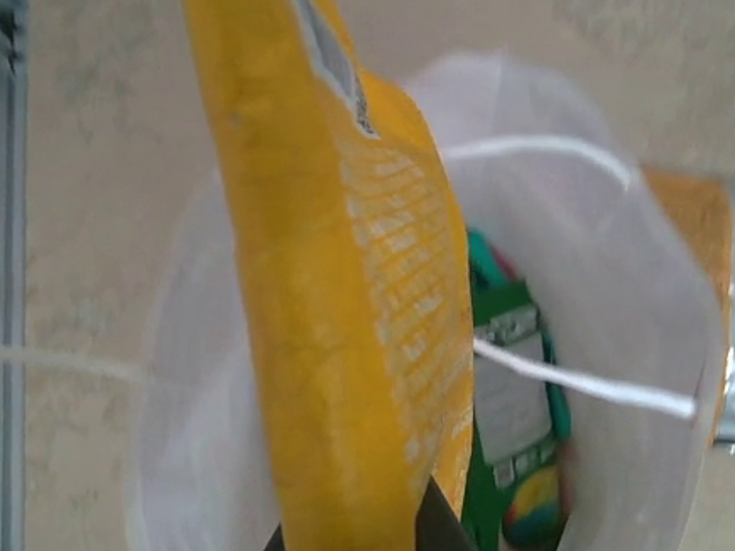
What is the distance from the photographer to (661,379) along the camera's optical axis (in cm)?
23.5

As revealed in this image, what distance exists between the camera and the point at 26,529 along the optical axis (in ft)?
1.541

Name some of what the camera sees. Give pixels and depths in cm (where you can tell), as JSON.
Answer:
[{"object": "green packet", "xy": [511, 408], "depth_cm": 38.5}, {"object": "paper bag", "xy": [620, 374], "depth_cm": 28.5}, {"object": "yellow packet", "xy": [333, 289]}, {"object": "white string handle", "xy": [587, 379]}]

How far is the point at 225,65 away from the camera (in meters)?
0.069

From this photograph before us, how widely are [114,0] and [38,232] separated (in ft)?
0.716

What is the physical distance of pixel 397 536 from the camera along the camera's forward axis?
0.224ft

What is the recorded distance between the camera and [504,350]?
0.393 m

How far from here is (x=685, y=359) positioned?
0.203 metres

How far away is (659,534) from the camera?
0.655 feet

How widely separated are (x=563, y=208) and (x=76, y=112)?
0.447m

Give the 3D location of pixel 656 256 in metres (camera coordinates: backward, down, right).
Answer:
(-0.219, -0.006, 0.096)

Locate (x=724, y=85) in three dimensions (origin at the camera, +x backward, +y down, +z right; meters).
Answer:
(-0.474, -0.138, 0.258)

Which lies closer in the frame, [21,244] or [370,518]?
[370,518]

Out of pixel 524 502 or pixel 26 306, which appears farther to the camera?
pixel 26 306

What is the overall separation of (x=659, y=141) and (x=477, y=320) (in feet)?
0.665

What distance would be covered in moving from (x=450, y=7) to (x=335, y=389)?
1.686 feet

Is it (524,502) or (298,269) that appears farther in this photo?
(524,502)

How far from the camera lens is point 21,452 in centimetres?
49.0
